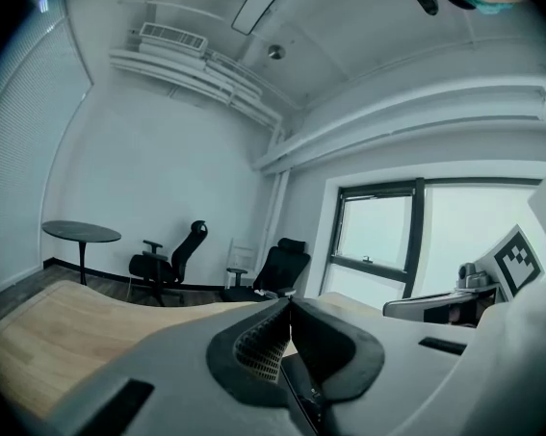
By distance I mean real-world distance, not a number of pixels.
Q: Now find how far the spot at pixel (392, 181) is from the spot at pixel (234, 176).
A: 2.10 m
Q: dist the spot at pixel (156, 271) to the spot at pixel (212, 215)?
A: 1.07 m
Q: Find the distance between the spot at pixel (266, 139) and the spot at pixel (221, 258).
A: 2.19 m
